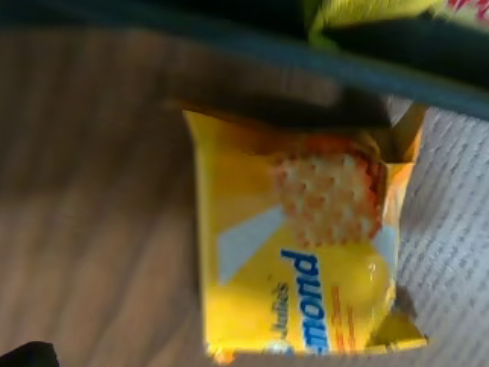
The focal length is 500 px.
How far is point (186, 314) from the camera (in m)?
0.155
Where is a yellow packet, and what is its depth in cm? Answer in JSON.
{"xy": [301, 188], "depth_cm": 11.1}
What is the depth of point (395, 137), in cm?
12.9
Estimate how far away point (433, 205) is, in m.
0.136
